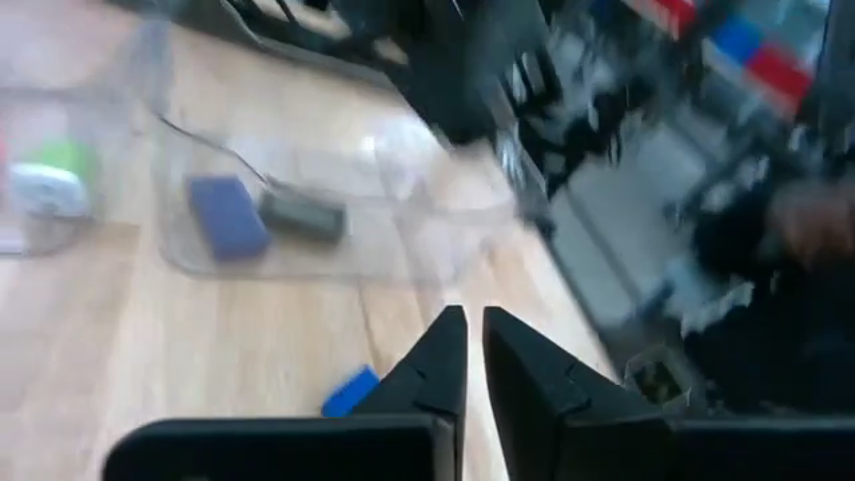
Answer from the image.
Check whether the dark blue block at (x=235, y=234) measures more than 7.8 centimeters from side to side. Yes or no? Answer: no
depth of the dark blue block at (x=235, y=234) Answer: 289 millimeters
